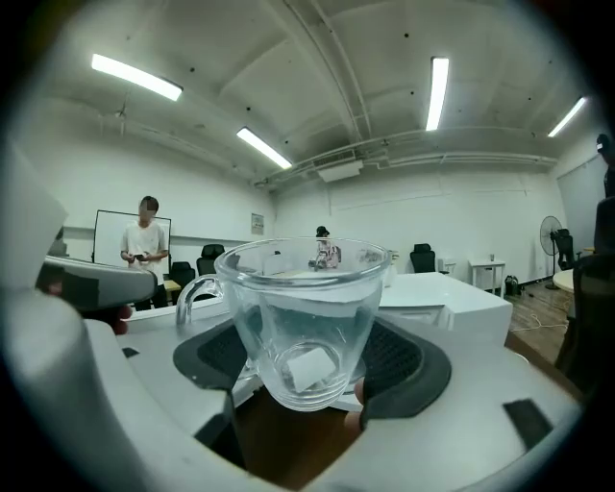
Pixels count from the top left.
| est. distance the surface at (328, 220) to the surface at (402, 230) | 5.7 feet. |
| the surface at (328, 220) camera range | 11.8 feet. |
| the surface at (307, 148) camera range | 9.8 feet. |
